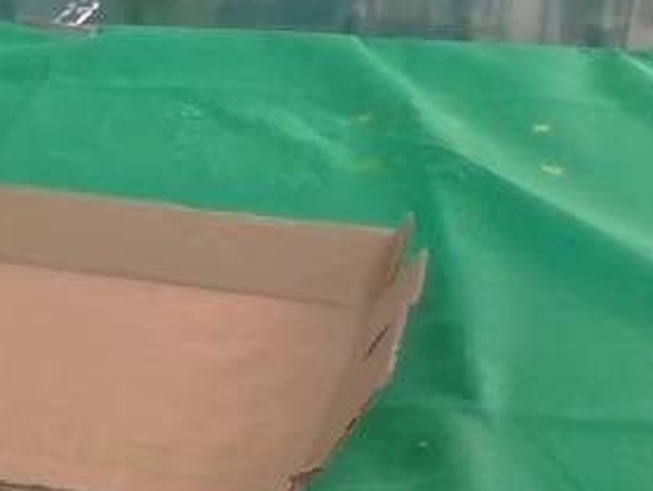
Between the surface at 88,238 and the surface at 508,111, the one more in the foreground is the surface at 88,238.
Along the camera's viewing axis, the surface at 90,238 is 441 millimetres out.
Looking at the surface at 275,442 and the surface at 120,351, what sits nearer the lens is the surface at 275,442.
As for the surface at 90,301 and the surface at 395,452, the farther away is the surface at 90,301.
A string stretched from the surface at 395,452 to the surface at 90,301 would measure 151 millimetres.
